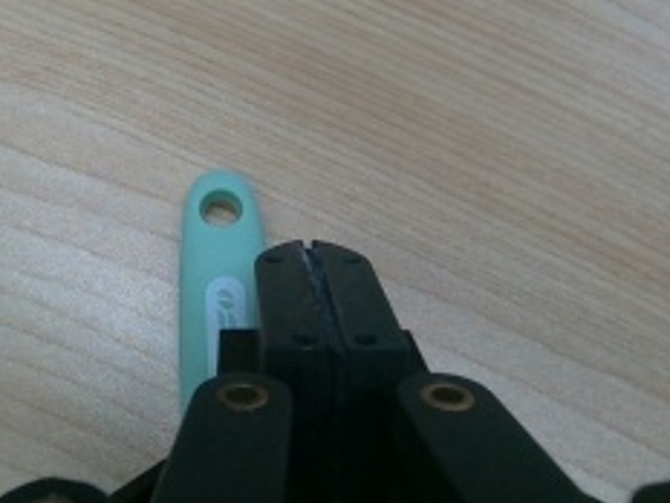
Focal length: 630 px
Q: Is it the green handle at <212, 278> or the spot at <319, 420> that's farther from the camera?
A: the green handle at <212, 278>
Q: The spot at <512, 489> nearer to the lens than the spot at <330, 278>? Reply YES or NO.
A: YES
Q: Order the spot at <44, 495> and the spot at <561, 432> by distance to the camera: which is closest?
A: the spot at <44, 495>
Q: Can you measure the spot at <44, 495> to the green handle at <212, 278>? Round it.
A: 0.05 meters
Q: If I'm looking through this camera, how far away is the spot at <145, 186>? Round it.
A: 0.12 meters
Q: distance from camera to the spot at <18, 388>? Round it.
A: 0.11 meters
